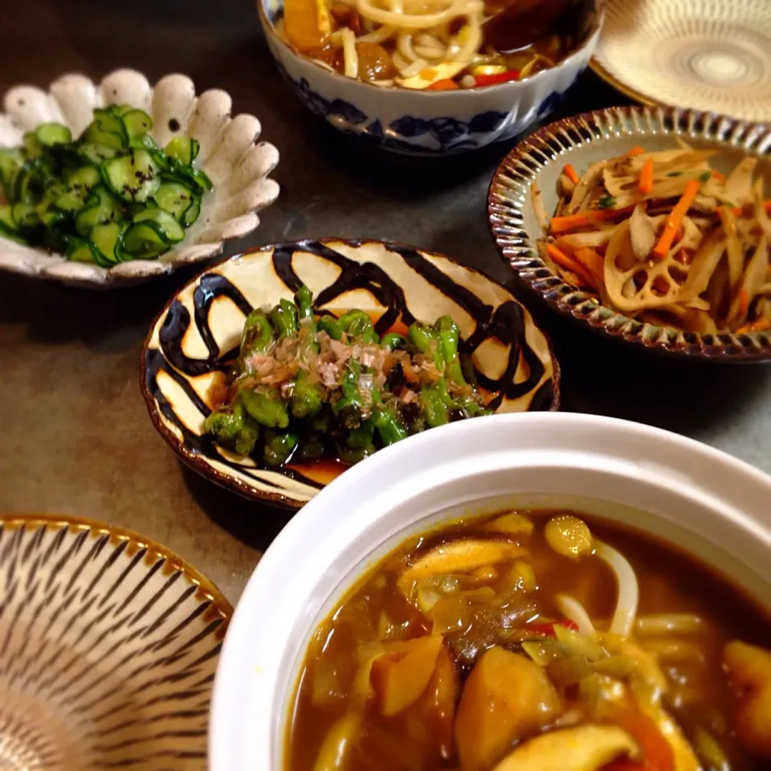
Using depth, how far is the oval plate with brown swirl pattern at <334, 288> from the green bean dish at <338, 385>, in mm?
80 millimeters
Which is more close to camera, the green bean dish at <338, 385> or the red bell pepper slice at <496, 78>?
the green bean dish
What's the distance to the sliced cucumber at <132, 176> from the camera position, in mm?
578 millimeters
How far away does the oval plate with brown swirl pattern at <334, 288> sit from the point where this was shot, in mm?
556 millimeters
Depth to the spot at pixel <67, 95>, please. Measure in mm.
627 millimeters
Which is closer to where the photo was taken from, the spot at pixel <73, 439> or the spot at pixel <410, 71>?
the spot at pixel <73, 439>
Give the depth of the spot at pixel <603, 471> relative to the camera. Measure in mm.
374 millimeters
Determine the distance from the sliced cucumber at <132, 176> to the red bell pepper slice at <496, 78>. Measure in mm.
219 millimeters
